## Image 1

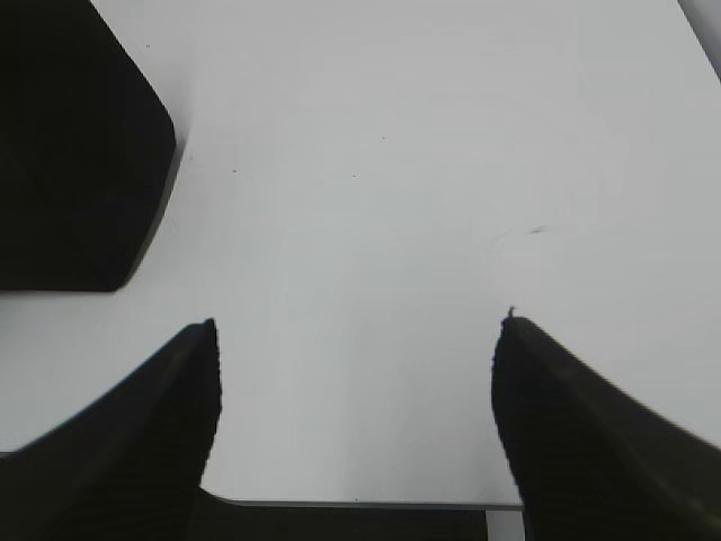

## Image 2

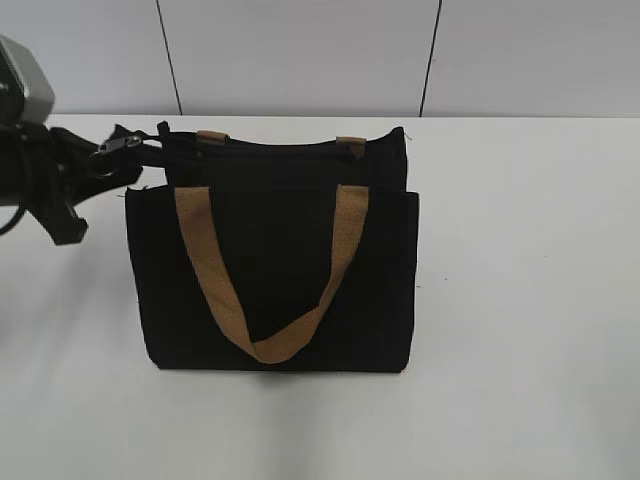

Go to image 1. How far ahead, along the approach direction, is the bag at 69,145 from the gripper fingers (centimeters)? about 22.9 cm
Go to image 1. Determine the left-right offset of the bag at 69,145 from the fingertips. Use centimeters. 16.5 cm to the left
